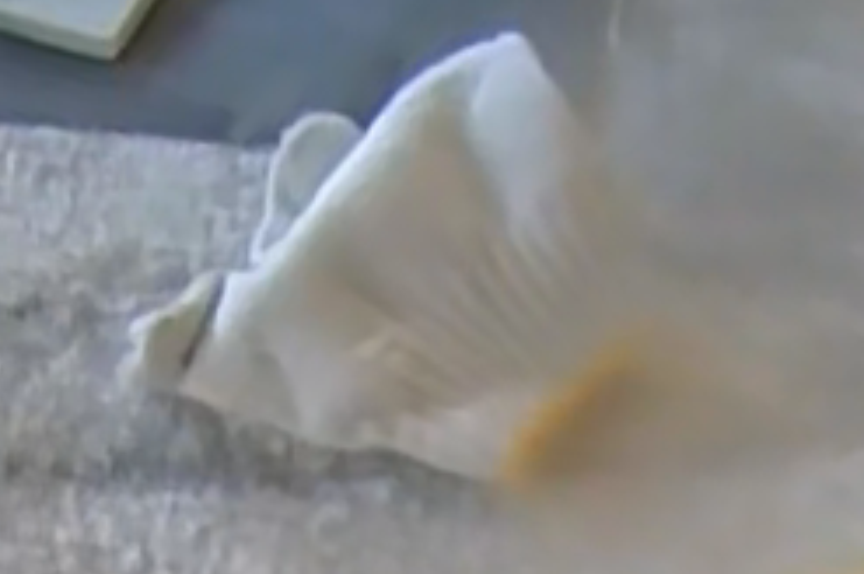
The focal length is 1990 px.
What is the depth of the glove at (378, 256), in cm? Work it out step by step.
Endpoints: (130, 330), (628, 326)
Actual size ≈ 12.8 cm
Size in the image = √((628 − 130)² + (330 − 326)²) = 498 px
Distance from the camera = focal length × actual size ÷ size in the image = 1990 × 12.8 ÷ 498 = 51.1 cm
